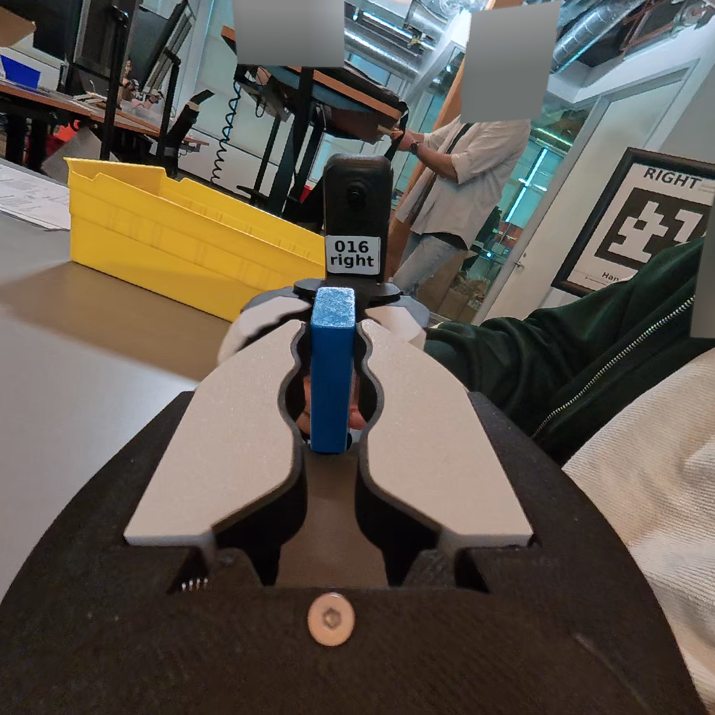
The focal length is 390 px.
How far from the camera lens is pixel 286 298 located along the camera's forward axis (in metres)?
0.245

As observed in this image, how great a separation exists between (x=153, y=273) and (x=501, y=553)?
439 millimetres

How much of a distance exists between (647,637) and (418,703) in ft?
0.108

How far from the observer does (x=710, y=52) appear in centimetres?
245.6

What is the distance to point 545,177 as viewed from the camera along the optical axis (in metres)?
4.096

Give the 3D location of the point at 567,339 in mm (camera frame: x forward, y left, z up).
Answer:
(413, -212, 19)

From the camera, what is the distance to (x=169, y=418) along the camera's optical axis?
0.084m

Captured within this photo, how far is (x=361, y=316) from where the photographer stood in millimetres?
232

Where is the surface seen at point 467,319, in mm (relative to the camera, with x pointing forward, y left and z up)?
(4619, -1251, 444)

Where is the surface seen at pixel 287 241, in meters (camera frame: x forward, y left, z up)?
(0.585, 0.108, 0.176)

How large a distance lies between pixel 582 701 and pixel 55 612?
2.64 inches

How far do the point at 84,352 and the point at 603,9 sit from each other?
156.17 inches

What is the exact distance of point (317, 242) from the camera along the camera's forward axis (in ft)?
1.924

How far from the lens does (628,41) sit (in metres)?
3.150

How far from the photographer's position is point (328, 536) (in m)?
0.233

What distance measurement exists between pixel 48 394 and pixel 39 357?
0.043 m

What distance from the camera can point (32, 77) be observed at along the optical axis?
7.370ft
